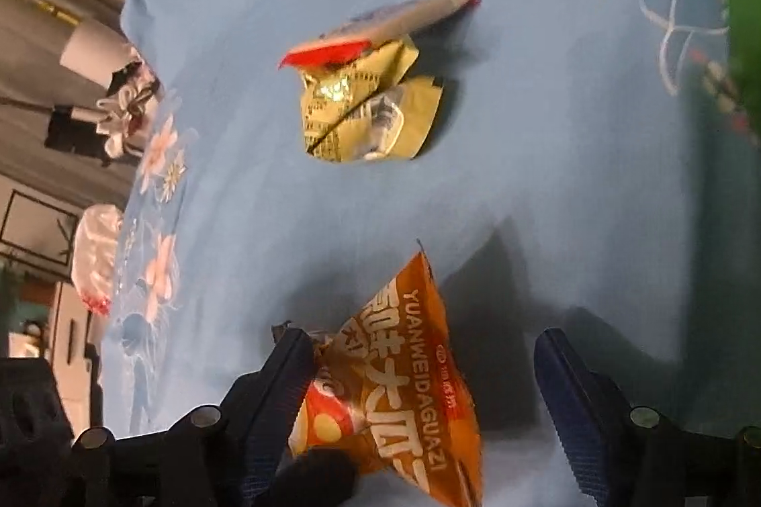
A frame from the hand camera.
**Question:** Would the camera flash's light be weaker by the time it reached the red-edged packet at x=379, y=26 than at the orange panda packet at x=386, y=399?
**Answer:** yes

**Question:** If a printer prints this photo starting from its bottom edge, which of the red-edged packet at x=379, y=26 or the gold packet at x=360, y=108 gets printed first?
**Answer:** the gold packet

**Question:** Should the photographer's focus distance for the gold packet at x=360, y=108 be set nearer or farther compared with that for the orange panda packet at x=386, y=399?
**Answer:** farther

